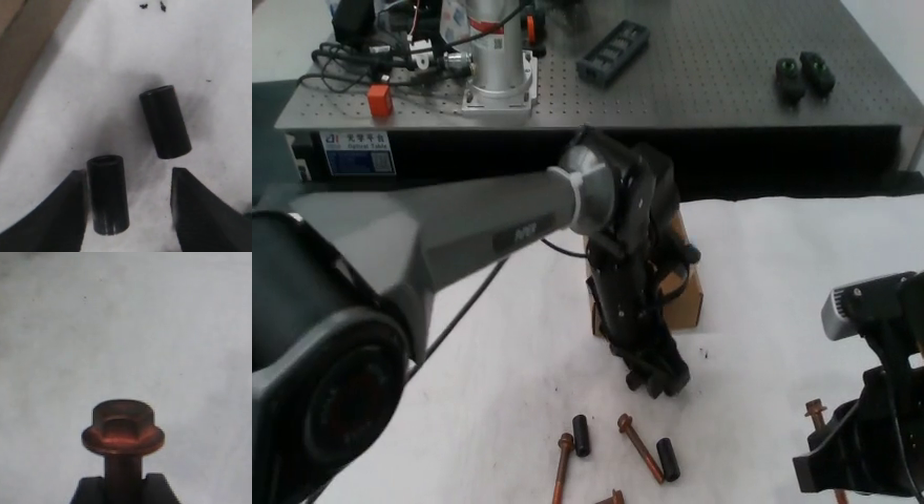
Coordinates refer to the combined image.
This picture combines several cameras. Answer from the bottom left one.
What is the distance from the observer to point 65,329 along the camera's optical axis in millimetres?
235

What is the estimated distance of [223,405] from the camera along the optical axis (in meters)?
0.228

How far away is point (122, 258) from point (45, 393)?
86 millimetres

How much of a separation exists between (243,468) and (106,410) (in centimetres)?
14.4

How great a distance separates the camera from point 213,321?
23.4 cm

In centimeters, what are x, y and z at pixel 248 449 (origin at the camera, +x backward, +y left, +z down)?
(-22.4, -6.3, 3.7)

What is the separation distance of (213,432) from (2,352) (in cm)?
12.1

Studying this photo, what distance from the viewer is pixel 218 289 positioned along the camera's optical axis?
236mm

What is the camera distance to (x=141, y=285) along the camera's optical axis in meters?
0.238

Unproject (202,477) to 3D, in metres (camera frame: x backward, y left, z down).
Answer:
(-0.223, -0.040, 0.051)

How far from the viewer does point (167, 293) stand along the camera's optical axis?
0.776 feet

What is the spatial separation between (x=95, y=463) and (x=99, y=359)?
0.055 meters

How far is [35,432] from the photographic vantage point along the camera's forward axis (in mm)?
228

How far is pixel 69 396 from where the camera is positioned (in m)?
0.230

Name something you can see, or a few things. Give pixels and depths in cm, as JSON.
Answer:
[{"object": "copper bolt", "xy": [122, 430], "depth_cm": 9.7}]
